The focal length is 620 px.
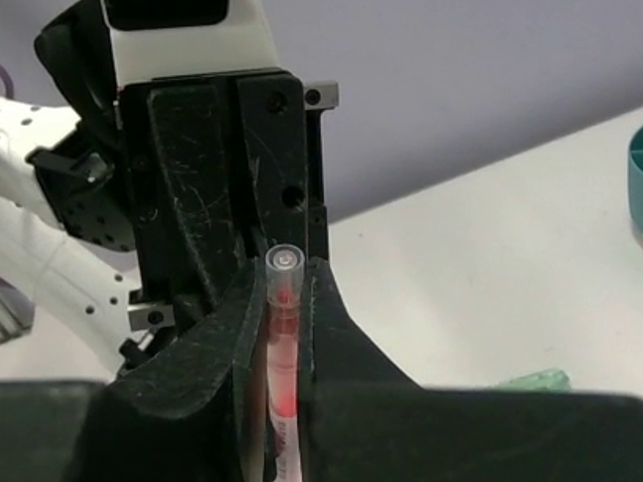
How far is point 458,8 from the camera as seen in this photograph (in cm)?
72.1

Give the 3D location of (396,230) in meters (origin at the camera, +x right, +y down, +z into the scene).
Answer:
(0.091, -0.014, 0.754)

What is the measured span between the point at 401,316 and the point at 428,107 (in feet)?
0.960

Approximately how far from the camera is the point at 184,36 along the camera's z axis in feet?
0.667

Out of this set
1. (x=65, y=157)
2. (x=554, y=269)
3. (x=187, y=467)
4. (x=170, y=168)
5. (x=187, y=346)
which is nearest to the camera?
(x=187, y=467)

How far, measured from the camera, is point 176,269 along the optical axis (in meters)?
0.225

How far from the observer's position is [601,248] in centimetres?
63.9

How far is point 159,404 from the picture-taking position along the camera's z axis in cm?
6.9

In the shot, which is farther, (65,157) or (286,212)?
(65,157)

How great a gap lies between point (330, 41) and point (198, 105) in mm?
548

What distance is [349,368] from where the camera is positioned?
0.084 m

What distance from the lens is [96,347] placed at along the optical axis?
500 mm

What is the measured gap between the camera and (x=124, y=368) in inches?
19.12

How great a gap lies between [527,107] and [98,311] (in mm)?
612

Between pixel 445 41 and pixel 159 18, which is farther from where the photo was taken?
pixel 445 41

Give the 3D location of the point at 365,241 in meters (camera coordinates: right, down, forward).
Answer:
(0.053, -0.001, 0.755)

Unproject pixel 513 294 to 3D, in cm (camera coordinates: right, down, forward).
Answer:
(19.2, 5.3, 62.8)

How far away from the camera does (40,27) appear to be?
0.626m

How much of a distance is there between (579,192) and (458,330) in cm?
24.0

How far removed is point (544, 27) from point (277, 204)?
68.3cm

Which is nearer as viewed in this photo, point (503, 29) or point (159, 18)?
point (159, 18)

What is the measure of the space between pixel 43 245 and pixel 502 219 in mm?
487

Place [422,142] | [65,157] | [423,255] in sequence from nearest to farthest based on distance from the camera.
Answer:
1. [65,157]
2. [423,255]
3. [422,142]
